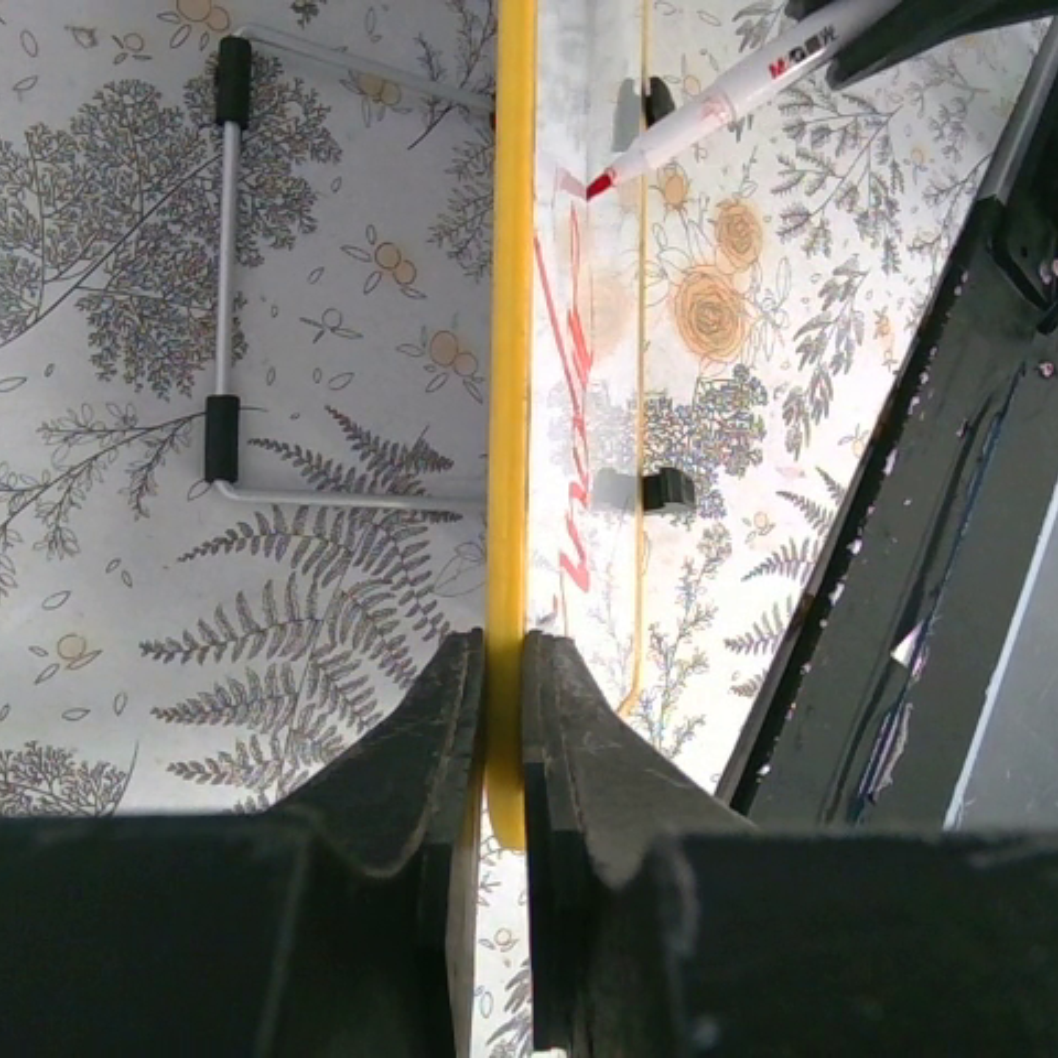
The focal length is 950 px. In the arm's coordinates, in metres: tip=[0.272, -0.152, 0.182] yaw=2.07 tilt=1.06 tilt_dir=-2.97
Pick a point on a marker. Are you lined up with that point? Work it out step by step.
Marker: at (761, 76)
Going straight down, the gripper lands at: (248, 643)
Gap right in the image ≈ 0.062 m
Gap up in the image ≈ 0.121 m
Image right, in the arm's axes = (cos(yaw), sin(yaw)) = (cos(2.07), sin(2.07)) = (-0.479, 0.878)
Image up, in the arm's axes = (-sin(yaw), cos(yaw)) = (-0.878, -0.479)
Move = gap right × image right + gap up × image up = 0.062 × (-0.479, 0.878) + 0.121 × (-0.878, -0.479) = (-0.136, -0.004) m
Target = tip + move = (0.272, -0.152) + (-0.136, -0.004) = (0.136, -0.156) m
Length of the move = √((-0.136)² + (-0.004)²) = 0.136 m
Lined up (within 0.02 m)? 0.136 ≥ 0.02, so no
